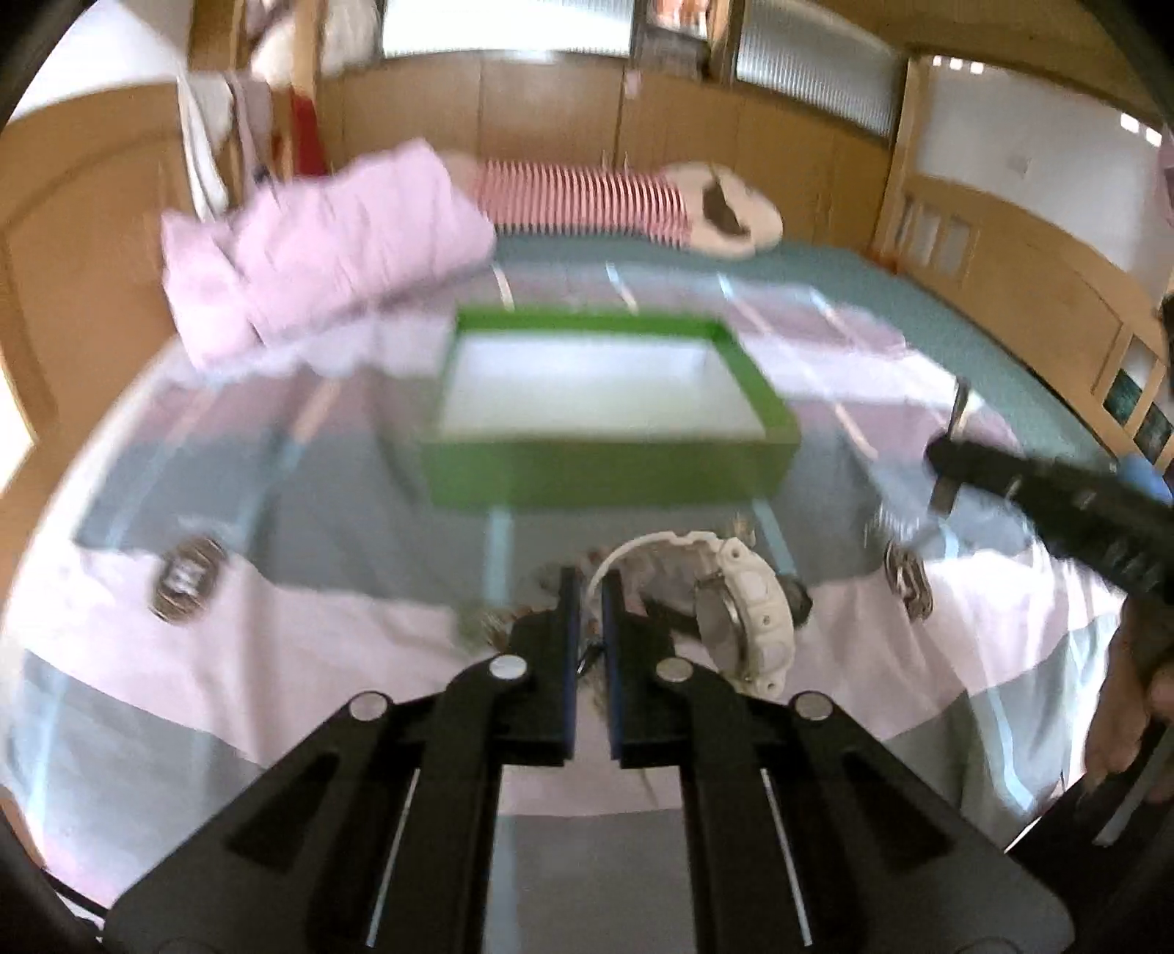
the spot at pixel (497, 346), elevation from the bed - 2.8 centimetres
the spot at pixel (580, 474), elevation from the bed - 3.4 centimetres
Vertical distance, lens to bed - 24.5 centimetres
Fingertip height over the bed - 13.1 centimetres
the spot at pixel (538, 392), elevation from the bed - 0.0 centimetres
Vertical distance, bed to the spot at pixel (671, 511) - 0.0 centimetres
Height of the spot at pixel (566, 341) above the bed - 3.3 centimetres
